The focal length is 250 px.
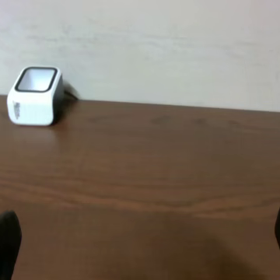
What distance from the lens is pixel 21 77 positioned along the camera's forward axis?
513mm

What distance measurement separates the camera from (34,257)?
0.262 meters

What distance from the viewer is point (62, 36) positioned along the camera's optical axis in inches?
21.75

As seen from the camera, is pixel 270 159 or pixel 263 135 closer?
pixel 270 159

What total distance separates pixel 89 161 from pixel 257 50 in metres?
0.415

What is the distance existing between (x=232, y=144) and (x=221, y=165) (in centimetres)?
7.8

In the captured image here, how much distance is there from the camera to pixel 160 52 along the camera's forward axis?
0.550 meters

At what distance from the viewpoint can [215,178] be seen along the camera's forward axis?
0.378m

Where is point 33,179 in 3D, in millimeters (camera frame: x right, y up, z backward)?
(-156, -57, -368)

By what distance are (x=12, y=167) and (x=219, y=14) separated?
47.6 centimetres

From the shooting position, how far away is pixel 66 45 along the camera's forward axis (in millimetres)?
562

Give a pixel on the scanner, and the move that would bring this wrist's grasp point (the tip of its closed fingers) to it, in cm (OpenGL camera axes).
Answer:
[36,95], offset (-19.7, 11.9, -38.2)

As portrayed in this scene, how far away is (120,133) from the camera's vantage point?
1.601ft

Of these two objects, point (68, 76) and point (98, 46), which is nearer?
point (98, 46)

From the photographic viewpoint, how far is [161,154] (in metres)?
0.428

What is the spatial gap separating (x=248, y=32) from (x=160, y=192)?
15.30 inches

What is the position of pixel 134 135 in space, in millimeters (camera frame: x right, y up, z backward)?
(-11, 8, -480)

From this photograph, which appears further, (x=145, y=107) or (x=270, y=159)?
(x=145, y=107)
